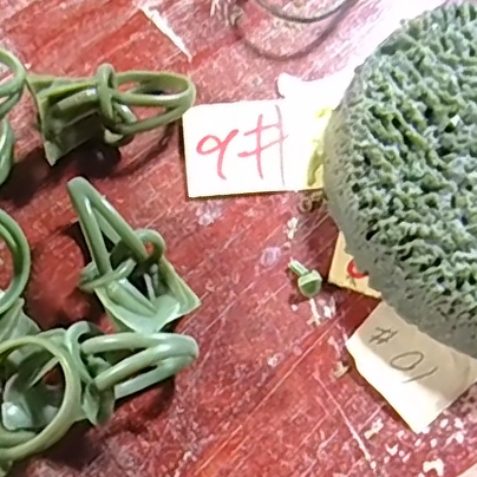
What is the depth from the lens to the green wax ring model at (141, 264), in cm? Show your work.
Opposite edges: (69, 181), (191, 312)
Actual span across the view ≈ 4.7 cm
Span in pixels = √((191 − 69)² + (312 − 181)²) = 179 px
Focal length ≈ 660 px
Depth = focal length × actual span / span in pixels = 660 × 4.7 / 179 = 17.3 cm
